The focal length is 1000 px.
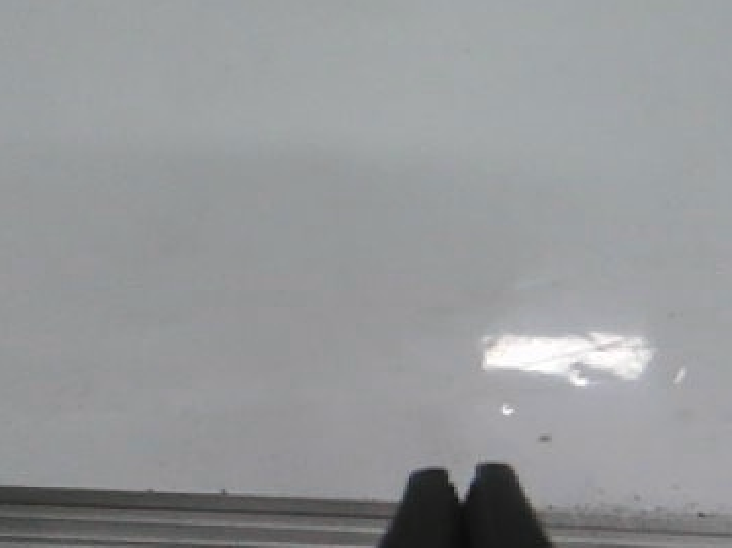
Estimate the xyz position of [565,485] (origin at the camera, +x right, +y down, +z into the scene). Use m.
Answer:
(0.033, 0.035, 0.165)

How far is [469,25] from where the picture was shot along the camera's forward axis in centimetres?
16.9

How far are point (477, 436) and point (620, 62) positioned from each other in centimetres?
6.8

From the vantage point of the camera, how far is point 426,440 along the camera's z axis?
0.547ft

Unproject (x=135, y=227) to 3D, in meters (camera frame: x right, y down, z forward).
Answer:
(-0.038, -0.008, 0.170)

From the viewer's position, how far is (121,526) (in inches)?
6.47

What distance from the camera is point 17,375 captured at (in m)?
0.170

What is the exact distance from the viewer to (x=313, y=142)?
0.555 ft

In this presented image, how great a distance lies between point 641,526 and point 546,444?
0.020 metres

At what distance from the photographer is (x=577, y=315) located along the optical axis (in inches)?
6.53

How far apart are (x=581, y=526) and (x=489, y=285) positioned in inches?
1.68

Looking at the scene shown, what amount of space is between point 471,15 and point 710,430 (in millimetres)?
81

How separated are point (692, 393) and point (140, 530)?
9.3cm

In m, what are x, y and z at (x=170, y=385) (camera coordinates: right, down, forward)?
(-0.032, 0.018, 0.169)

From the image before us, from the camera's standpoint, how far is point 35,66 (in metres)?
0.171

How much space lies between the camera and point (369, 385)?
0.549ft

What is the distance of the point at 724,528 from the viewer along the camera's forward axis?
0.162 meters
